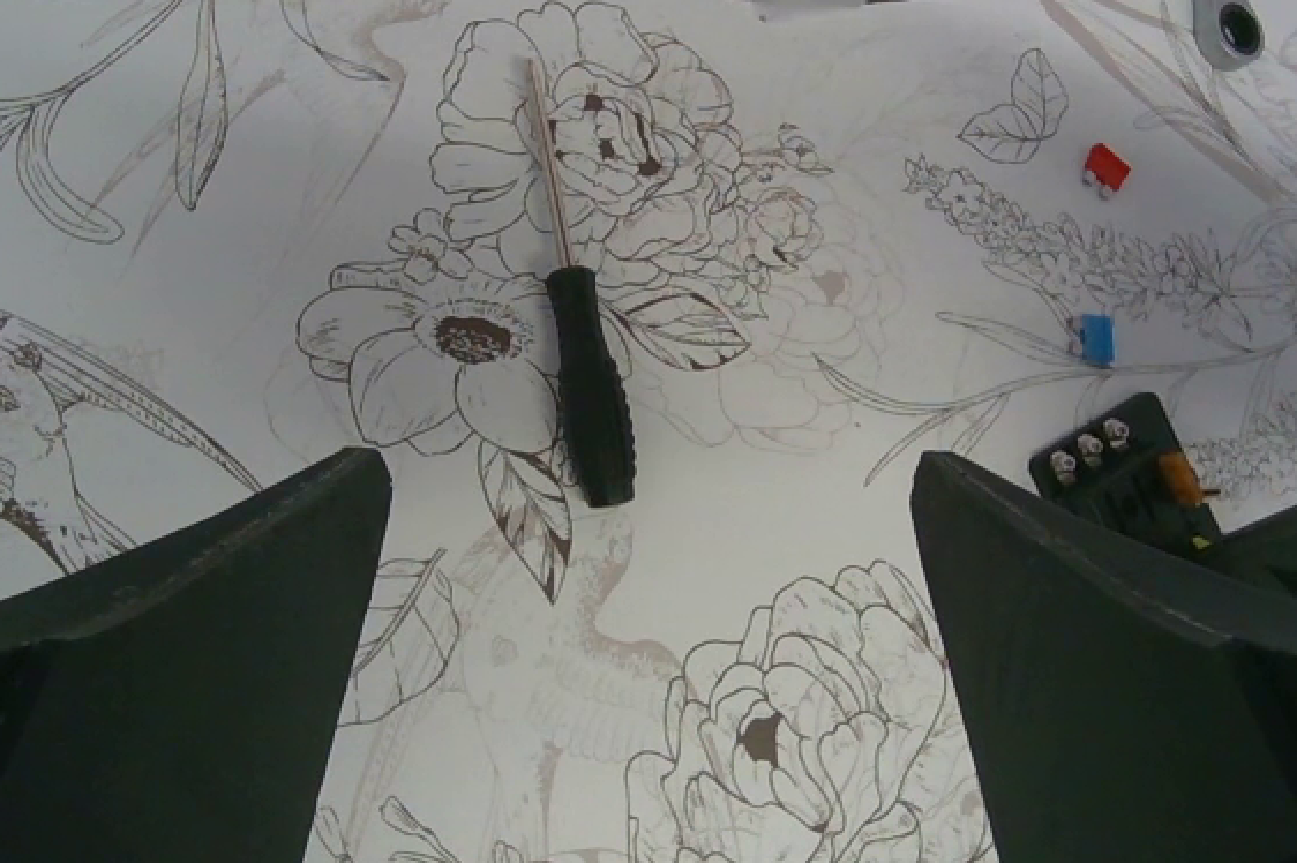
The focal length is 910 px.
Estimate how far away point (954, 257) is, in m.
0.345
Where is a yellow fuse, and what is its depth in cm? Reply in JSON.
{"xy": [1182, 483], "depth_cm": 33.5}
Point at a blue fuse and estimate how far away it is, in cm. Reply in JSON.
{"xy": [1097, 331], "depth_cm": 35.8}
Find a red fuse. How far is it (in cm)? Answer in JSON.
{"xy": [1106, 171], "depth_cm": 37.8}
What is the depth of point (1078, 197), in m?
0.373
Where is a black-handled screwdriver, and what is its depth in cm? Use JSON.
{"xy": [594, 400], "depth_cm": 27.2}
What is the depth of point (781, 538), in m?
0.298
